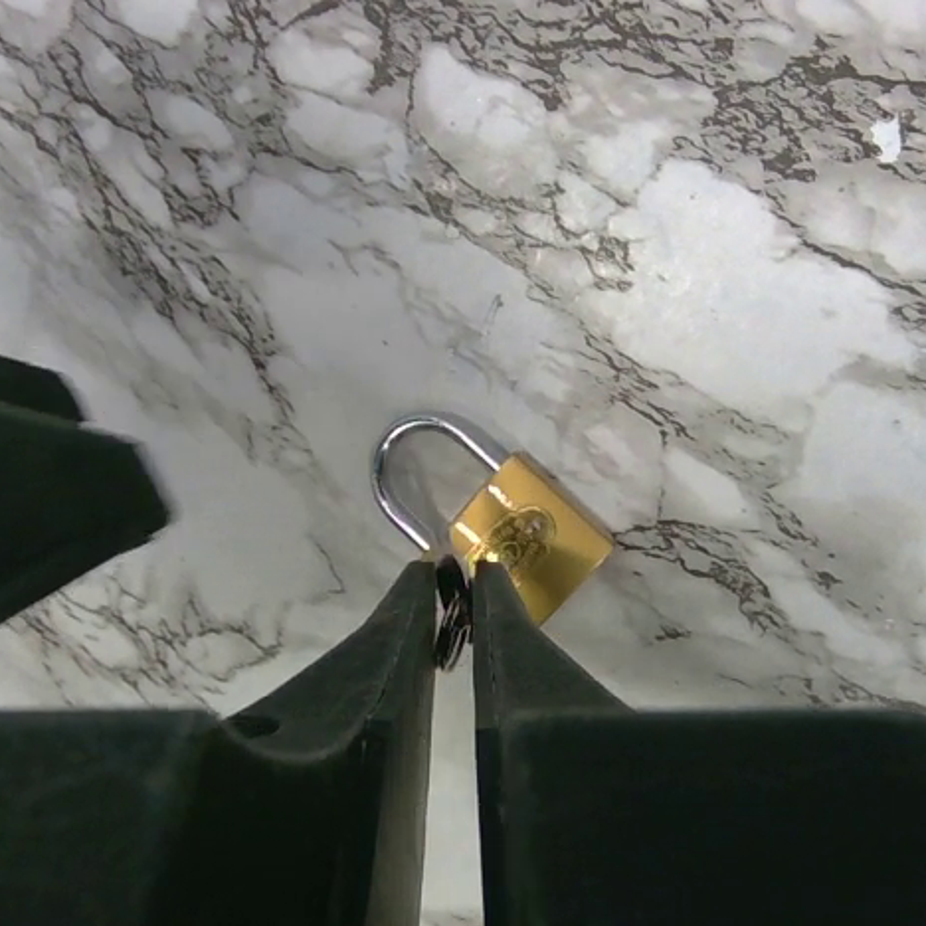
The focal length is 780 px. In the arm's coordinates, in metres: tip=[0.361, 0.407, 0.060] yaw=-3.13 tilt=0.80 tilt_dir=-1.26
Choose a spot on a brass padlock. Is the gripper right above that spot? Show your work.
Brass padlock: at (521, 523)
Spot straight below the gripper: (496, 553)
Gap right in the picture ~ 0.005 m
Gap up in the picture ~ 0.007 m
Picture right, in the arm's axes = (cos(yaw), sin(yaw)) = (cos(-3.13), sin(-3.13)) = (-1.000, -0.012)
Picture up, in the arm's axes = (-sin(yaw), cos(yaw)) = (0.012, -1.000)
Move = gap right * picture right + gap up * picture up = 0.005 * (-1.000, -0.012) + 0.007 * (0.012, -1.000) = (-0.005, -0.007) m
New position = tip + move = (0.361, 0.407) + (-0.005, -0.007) = (0.356, 0.400) m
Distance to move = sqrt((-0.005)**2 + (-0.007)**2) = 0.009 m
Lined up (within 0.02 m)? 0.009 < 0.02, so yes
